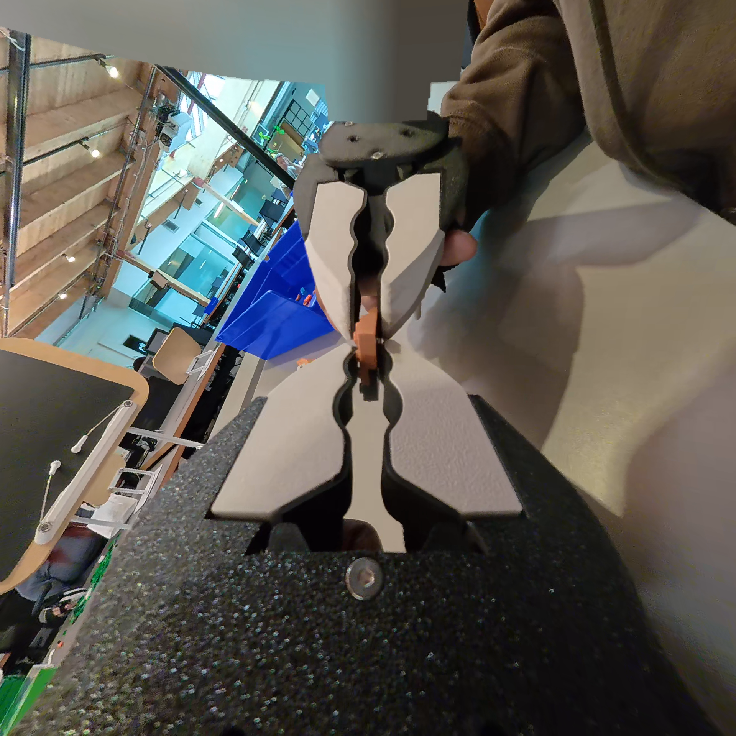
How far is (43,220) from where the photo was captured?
4595 millimetres

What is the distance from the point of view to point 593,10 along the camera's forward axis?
0.137 metres

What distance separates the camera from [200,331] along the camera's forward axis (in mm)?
3313

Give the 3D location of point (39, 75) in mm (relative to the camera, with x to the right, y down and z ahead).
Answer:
(-3573, -3185, 3361)

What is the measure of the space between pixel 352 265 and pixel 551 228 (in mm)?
170

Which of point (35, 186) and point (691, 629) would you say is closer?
point (691, 629)

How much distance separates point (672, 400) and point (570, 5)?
0.192 meters

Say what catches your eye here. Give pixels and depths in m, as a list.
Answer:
- orange brick (365,344): 0.117 m
- brown sleeve (538,119): 0.243 m

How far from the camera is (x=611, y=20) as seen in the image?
0.136m

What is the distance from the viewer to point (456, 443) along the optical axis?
0.259ft

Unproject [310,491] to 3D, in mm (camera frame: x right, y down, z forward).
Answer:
(-13, 27, 67)

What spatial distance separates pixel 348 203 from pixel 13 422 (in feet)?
1.988

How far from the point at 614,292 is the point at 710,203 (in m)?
0.059

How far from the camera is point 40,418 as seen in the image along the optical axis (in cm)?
46.5

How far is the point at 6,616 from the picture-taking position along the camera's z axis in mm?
1695

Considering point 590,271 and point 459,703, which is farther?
point 590,271

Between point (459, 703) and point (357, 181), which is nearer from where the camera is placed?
point (459, 703)

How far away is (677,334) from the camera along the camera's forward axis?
0.134 meters
